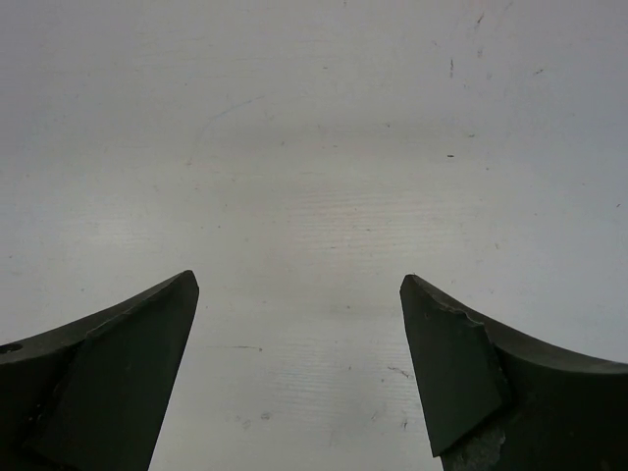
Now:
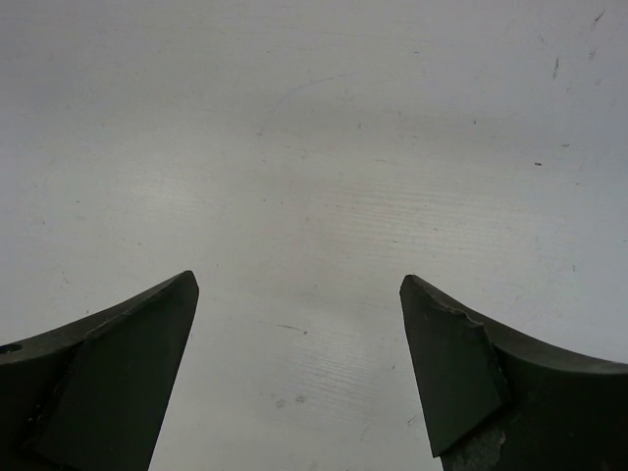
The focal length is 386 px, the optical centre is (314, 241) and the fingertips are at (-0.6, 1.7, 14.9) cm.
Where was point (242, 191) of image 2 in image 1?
[179, 222]
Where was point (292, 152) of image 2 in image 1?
[223, 177]
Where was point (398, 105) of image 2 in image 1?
[316, 119]
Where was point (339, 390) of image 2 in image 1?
[301, 399]
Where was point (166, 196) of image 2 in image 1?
[103, 238]
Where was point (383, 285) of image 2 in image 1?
[328, 291]
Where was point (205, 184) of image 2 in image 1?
[141, 221]
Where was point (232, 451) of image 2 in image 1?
out of view
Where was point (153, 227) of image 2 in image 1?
[94, 270]
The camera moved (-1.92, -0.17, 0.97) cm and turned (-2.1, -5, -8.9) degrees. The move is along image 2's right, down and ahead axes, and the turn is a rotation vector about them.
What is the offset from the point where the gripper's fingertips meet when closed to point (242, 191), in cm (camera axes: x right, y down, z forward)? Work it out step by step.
In image 1: (179, 222)
Lens distortion: small
Without the rotation = (179, 222) rotated by (2.1, 5, 8.9) degrees = (221, 191)
Shift in x = 221 − 242 = -21 px
Pixels from centre = 221 − 314 = -93 px
Depth = (focal length × move right − pixels from centre × move ahead) / shift = (386 × (-1.92) − (-93) × 0.97) / (-21) = (-741.12 − (-90.21)) / (-21) = -650.91 / (-21) = 31.0 cm
Right of the camera = (x − centre x) × depth / focal length = (242 − 314) × 31.0 / 386 = -5.8 cm
Down from the camera = (y − centre y) × depth / focal length = (191 − 241) × 31.0 / 386 = -4.0 cm
Offset = (right, down, depth) − fingertips = (-5.8, -4.0, 31.0) − (-0.6, 1.7, 14.9) = (-5.2, -5.7, 16.1) cm
Between the fingers? no
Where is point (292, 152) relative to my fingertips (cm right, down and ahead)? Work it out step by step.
In image 1: (223, 177)
Lens distortion: small
Without the rotation = (223, 177) rotated by (2.1, 5, 8.9) degrees = (269, 153)
Shift in x = 269 − 292 = -23 px
Pixels from centre = 269 − 314 = -45 px
Depth = (focal length × move right − pixels from centre × move ahead) / shift = (386 × (-1.92) − (-45) × 0.97) / (-23) = (-741.12 − (-43.65)) / (-23) = -697.47 / (-23) = 30.3 cm
Right of the camera = (x − centre x) × depth / focal length = (292 − 314) × 30.3 / 386 = -1.7 cm
Down from the camera = (y − centre y) × depth / focal length = (152 − 241) × 30.3 / 386 = -7.0 cm
Offset = (right, down, depth) − fingertips = (-1.7, -7.0, 30.3) − (-0.6, 1.7, 14.9) = (-1.1, -8.7, 15.4) cm
Between the fingers? no
